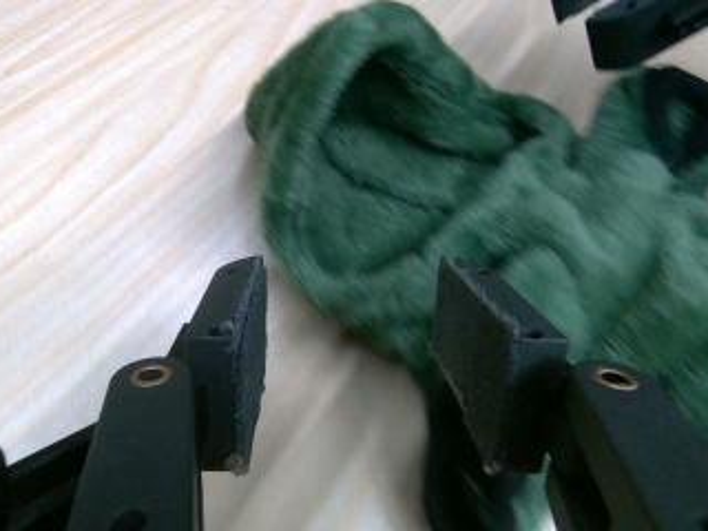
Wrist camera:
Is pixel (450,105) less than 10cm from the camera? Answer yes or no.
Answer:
No.
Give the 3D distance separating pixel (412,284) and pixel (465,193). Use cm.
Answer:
5.9cm.
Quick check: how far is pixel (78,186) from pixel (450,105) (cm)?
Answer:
13.8cm.
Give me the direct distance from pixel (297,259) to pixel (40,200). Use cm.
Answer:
9.6cm.
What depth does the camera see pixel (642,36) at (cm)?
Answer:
16.3cm.
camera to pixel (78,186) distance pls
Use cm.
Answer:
16.6cm.
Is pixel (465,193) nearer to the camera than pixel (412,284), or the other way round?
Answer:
Pixel (412,284).
